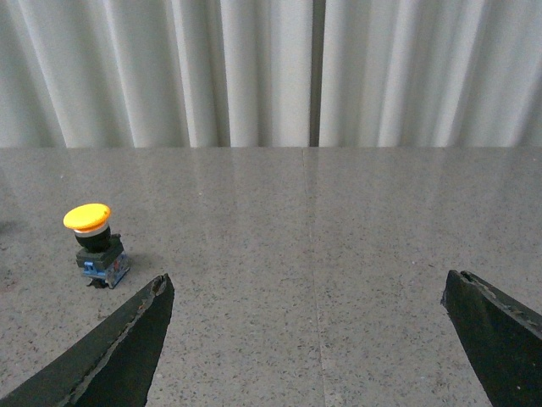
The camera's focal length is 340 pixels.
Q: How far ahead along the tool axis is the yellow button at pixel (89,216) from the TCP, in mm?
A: 174
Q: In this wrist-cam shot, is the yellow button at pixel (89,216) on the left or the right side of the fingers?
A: left
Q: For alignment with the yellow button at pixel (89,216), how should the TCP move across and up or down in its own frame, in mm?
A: 168 left / 85 down
